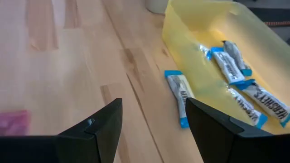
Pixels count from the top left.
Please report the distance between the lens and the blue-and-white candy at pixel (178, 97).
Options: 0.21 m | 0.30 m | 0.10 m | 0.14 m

0.21 m

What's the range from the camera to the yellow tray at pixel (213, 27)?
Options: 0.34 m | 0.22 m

0.34 m

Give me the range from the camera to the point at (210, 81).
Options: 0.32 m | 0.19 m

0.19 m

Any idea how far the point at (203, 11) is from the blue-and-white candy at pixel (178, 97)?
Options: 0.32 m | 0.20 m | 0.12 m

0.20 m

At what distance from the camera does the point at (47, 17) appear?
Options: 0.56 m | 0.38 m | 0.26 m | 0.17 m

0.26 m

